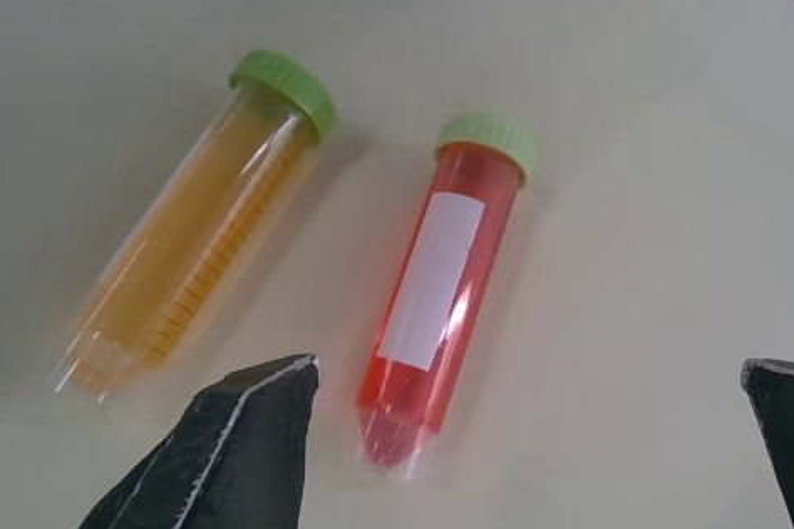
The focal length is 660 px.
Starting at the yellow tube @ x=191, y=270 and applying the offset to the red tube @ x=434, y=298 twice, on which side of the red tube @ x=434, y=298 do you land, left or right?
A) right B) left
Answer:
A
If motion from the yellow tube @ x=191, y=270's position to the red tube @ x=434, y=298's position continued one more equal step, would it end up to the right or left of the red tube @ x=434, y=298?
A) left B) right
Answer:
B
